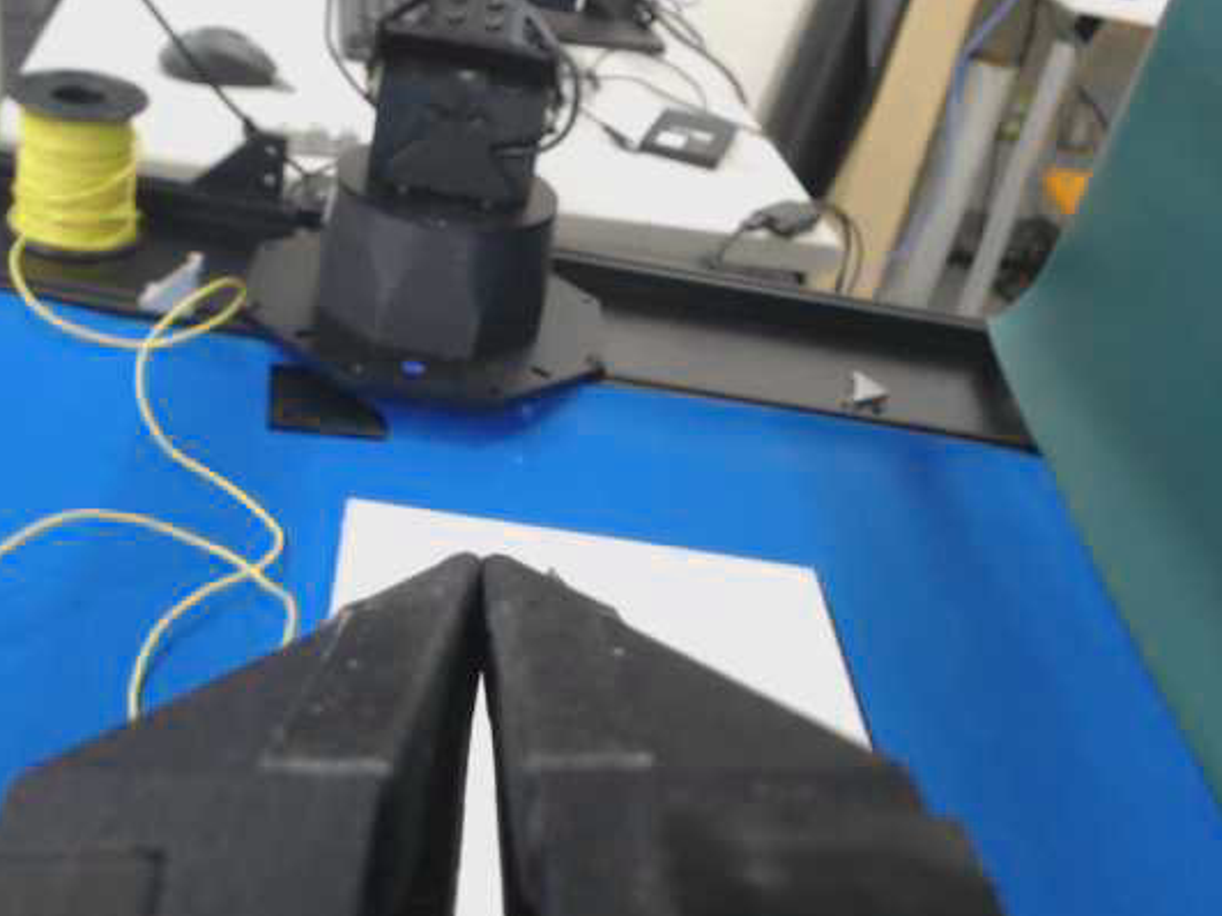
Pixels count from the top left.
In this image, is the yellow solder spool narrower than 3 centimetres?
No.
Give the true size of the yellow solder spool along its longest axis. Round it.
Tip to tip, the yellow solder spool measures about 9 centimetres.
